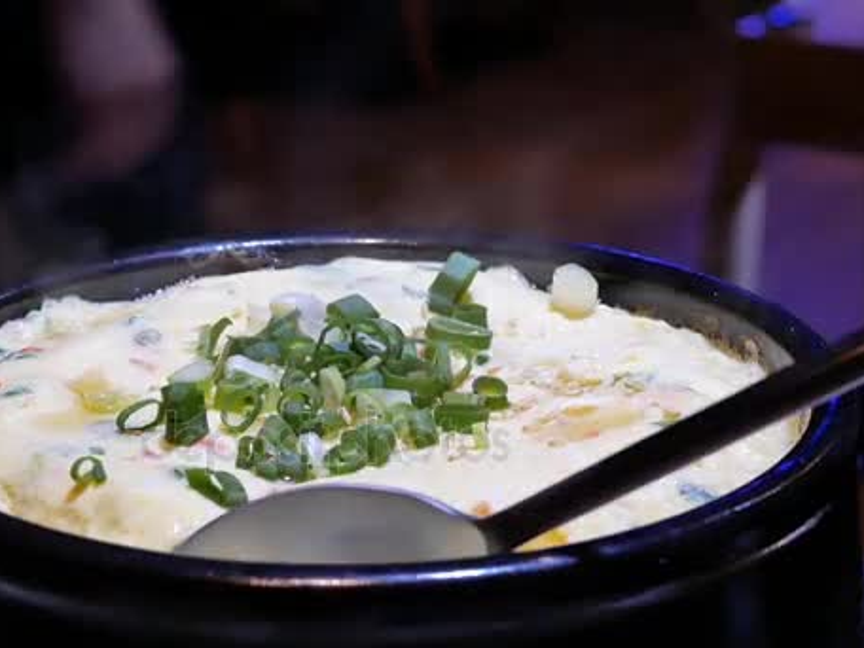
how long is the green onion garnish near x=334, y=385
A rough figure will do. I'd guess 0.07m.
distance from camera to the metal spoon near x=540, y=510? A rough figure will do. Around 0.29m.
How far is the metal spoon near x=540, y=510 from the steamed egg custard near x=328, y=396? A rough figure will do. Roughly 0.06m.
